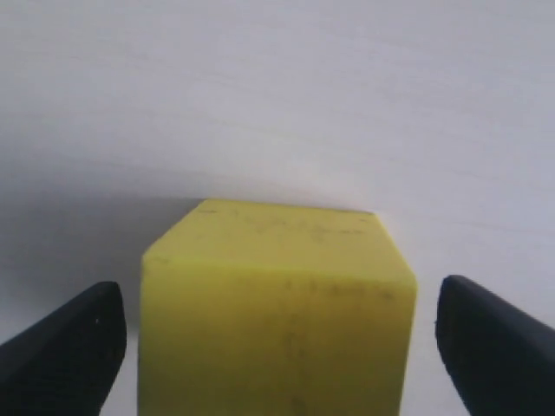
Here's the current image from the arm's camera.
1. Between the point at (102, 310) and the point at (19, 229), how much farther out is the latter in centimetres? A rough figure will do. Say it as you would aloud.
six centimetres
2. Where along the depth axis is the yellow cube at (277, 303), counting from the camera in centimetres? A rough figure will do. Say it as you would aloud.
ten centimetres
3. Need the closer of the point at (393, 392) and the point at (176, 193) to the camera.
the point at (393, 392)
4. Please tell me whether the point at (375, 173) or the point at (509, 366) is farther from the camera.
the point at (375, 173)
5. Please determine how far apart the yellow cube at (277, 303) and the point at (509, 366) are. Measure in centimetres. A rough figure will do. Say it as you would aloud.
five centimetres
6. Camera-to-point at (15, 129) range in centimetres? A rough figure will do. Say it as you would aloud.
sixteen centimetres
